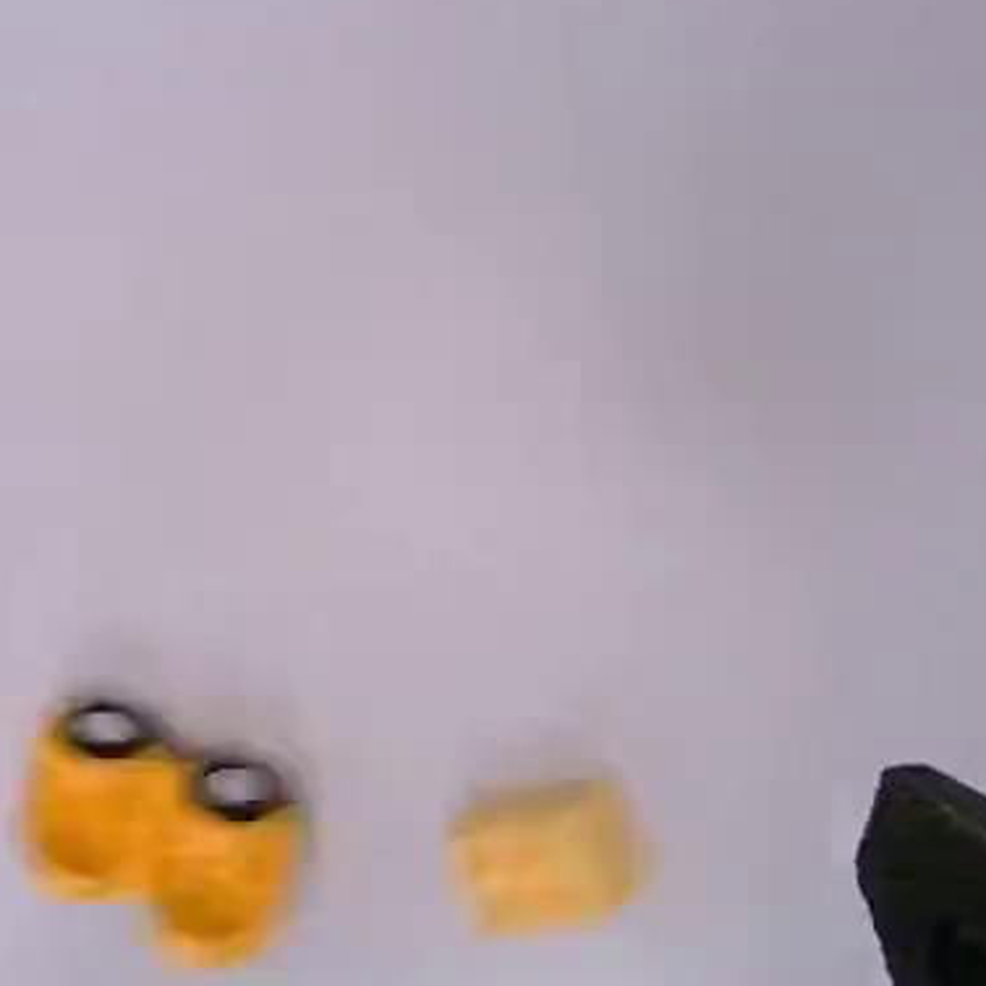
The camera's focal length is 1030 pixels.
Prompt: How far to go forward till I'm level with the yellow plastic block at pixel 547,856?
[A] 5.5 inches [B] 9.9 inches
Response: [A]

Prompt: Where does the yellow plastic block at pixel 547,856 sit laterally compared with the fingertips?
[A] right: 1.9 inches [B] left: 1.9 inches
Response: [A]

